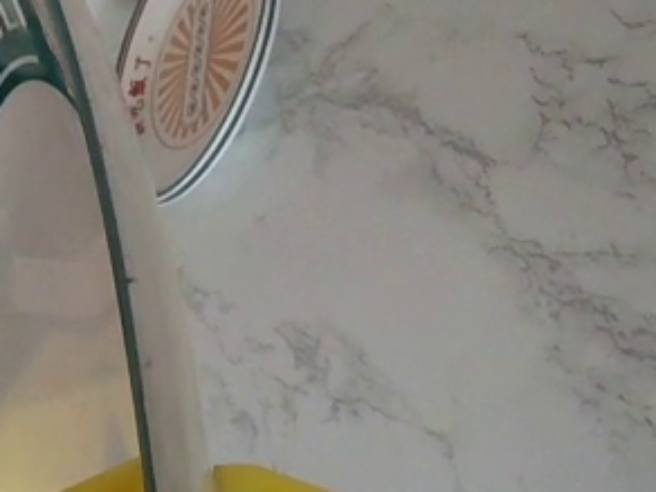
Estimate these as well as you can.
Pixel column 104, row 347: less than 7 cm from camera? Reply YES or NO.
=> NO
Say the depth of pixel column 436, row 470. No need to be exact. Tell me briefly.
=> Its depth is about 35 cm.
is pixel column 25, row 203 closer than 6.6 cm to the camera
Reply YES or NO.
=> NO
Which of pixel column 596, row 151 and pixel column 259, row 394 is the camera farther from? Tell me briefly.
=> Pixel column 259, row 394 is farther.
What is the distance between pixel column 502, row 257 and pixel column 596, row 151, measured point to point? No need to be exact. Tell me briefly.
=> About 5 cm apart.
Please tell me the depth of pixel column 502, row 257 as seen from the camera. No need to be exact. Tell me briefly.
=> I'd estimate 35 cm.
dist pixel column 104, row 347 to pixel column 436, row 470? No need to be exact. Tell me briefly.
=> They're about 23 cm apart.
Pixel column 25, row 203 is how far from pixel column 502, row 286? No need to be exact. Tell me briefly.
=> Roughly 23 cm.
